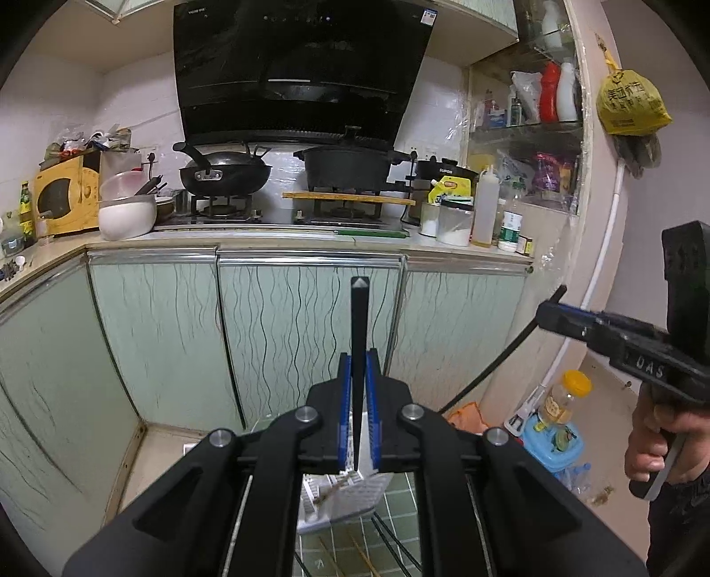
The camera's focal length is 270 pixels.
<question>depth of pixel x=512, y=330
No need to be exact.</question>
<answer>Approx. 81 centimeters</answer>
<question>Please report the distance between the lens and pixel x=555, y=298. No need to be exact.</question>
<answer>Approx. 16 centimeters</answer>
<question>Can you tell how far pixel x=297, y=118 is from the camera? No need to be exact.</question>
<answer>Approx. 88 centimeters</answer>
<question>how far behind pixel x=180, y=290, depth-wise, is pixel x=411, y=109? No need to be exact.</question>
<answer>Approx. 41 centimeters</answer>
